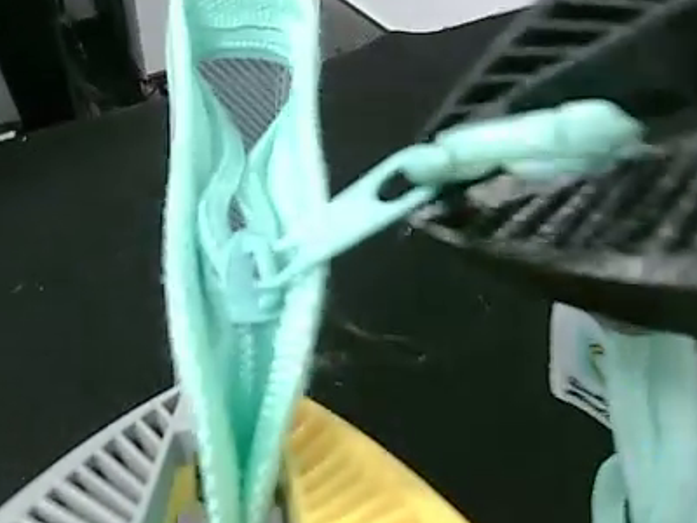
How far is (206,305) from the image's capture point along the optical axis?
0.12 metres

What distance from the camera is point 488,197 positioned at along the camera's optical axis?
10.7 centimetres

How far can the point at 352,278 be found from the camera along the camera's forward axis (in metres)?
0.42

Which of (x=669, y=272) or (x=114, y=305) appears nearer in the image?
(x=669, y=272)

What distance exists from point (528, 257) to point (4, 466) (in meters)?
0.29

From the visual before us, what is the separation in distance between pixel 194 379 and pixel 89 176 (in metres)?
0.40

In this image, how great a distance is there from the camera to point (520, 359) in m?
0.38

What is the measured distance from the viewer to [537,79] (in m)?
0.11

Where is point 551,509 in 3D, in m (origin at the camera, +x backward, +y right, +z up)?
(-0.320, 0.078, -0.097)

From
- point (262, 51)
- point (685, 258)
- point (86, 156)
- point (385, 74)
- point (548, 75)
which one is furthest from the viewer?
point (385, 74)

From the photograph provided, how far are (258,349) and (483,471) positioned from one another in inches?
9.29

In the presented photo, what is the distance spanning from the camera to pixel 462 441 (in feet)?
1.12

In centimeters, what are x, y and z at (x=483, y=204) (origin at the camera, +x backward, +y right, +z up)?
(-10.8, 1.8, 0.7)

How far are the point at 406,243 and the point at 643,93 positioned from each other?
0.33 metres

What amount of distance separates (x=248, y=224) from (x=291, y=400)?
3.1 cm

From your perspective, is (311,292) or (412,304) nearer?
(311,292)

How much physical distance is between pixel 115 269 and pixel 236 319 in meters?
0.32

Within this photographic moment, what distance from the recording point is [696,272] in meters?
0.08

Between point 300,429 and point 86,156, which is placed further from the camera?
point 86,156

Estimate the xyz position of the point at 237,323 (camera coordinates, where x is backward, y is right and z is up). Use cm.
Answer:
(-11.7, -1.6, -0.9)

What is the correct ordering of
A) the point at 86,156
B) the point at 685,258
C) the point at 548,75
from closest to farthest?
1. the point at 685,258
2. the point at 548,75
3. the point at 86,156

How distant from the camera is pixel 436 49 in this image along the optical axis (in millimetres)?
601

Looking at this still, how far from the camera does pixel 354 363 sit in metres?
0.37
